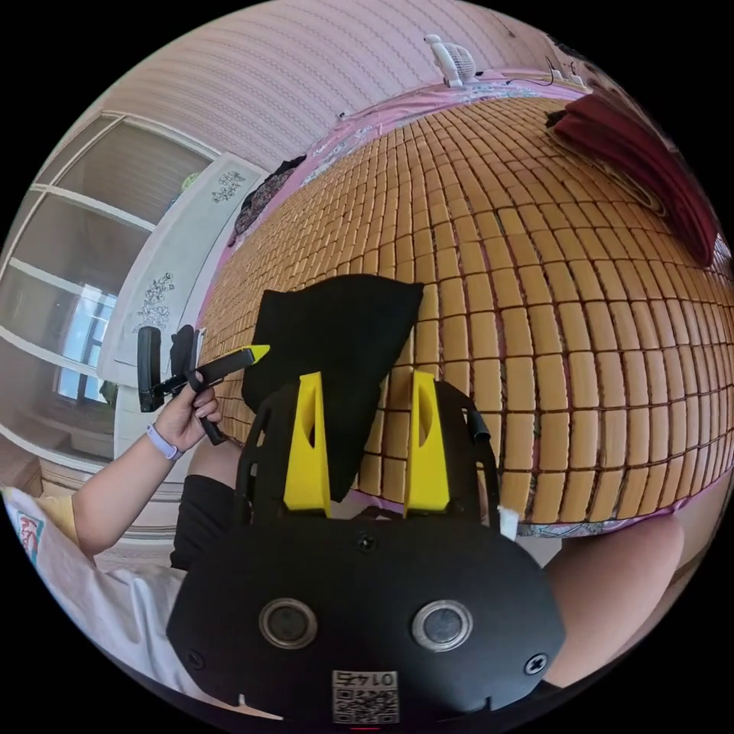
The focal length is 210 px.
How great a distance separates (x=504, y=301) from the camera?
167 millimetres

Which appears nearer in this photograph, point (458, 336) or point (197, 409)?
point (458, 336)

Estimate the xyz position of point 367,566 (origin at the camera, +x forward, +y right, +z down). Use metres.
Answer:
(0.039, -0.001, 0.046)

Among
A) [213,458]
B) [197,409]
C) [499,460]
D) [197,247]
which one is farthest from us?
[197,247]

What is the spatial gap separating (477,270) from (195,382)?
40.4cm

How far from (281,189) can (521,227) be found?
131.0 cm

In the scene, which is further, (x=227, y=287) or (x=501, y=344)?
(x=227, y=287)

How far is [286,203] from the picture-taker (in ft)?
2.269

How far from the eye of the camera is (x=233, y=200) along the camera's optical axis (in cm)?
121.1

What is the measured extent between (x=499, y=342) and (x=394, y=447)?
5.39 inches

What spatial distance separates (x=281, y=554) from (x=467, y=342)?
19.4 cm

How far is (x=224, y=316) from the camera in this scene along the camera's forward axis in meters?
0.684

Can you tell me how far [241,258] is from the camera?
2.675ft

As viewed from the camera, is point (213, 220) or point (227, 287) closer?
point (227, 287)

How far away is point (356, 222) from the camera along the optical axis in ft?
1.138

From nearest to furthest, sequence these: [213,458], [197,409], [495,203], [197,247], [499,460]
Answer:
[499,460], [495,203], [197,409], [213,458], [197,247]

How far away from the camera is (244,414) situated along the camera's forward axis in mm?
392

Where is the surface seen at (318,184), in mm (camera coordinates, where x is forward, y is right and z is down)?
(561, -178, -657)

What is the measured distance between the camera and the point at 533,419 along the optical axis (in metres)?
0.135

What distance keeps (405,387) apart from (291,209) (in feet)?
2.613

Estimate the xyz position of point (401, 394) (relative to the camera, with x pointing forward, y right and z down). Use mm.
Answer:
(208, 31, 21)

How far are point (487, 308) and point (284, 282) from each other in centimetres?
42.7

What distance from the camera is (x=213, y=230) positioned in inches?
44.68
